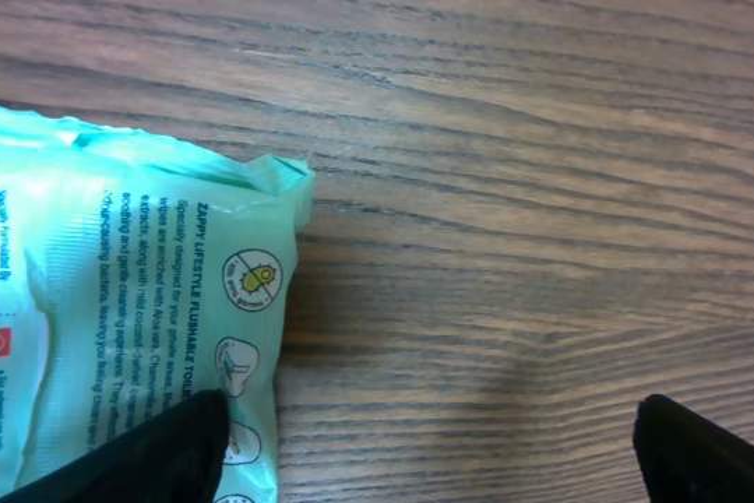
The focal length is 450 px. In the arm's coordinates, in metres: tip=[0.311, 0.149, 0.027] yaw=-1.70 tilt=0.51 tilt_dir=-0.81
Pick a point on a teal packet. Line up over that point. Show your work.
Teal packet: at (147, 228)
Where the gripper would land: (396, 370)
Gap right in the image ~ -0.054 m
Gap up in the image ~ 0.038 m
Image right, in the arm's axes = (cos(yaw), sin(yaw)) = (cos(-1.70), sin(-1.70)) = (-0.129, -0.992)
Image up, in the arm's axes = (-sin(yaw), cos(yaw)) = (0.992, -0.129)
Move = gap right * image right + gap up * image up = -0.054 * (-0.129, -0.992) + 0.038 * (0.992, -0.129) = (0.045, 0.049) m
Target = tip + move = (0.311, 0.149) + (0.045, 0.049) = (0.356, 0.198) m
Length of the move = sqrt(0.045**2 + 0.049**2) = 0.067 m
Already lined up (within 0.02 m)? 0.067 >= 0.02, so no
